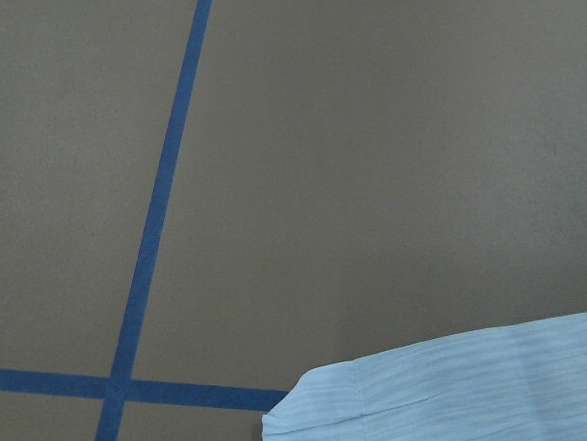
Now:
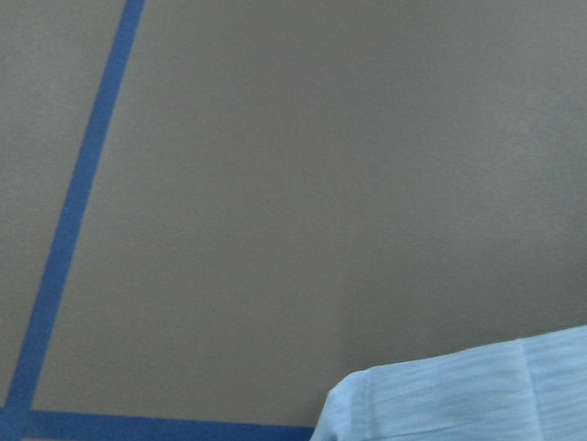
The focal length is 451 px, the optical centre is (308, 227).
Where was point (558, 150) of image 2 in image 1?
[540, 178]
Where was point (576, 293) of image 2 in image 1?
[555, 293]
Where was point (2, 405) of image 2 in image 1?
[109, 376]
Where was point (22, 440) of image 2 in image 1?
[125, 402]
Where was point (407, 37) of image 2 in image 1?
[417, 87]
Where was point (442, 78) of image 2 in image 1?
[446, 120]
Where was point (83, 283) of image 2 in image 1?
[167, 282]
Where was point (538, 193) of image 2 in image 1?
[525, 214]
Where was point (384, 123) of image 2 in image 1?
[399, 157]
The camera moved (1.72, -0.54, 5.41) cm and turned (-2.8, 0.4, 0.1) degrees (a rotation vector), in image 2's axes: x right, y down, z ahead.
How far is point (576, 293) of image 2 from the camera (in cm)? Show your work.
Match in image 1: (555, 293)
Lens distortion: small
With the camera's turn undone = (555, 293) rotated by (2.8, -0.4, -0.1) degrees = (550, 270)
Parallax in x = 550 - 576 = -26 px
Pixels from centre = 550 - 308 = 242 px
Depth = (focal length * move right - pixels from centre * move ahead) / parallax = (451 * 1.72 - 242 * 5.41) / (-26) = (775.72 - 1309.22) / (-26) = -533.5 / (-26) = 20.5 cm
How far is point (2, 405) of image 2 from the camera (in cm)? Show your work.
Match in image 1: (109, 376)
Lens distortion: small
With the camera's turn undone = (109, 376) rotated by (2.8, -0.4, -0.1) degrees = (108, 353)
Parallax in x = 108 - 2 = 106 px
Pixels from centre = 108 - 308 = -200 px
Depth = (focal length * move right - pixels from centre * move ahead) / parallax = (451 * 1.72 - (-200) * 5.41) / 106 = (775.72 - (-1082)) / 106 = 1857.72 / 106 = 17.5 cm
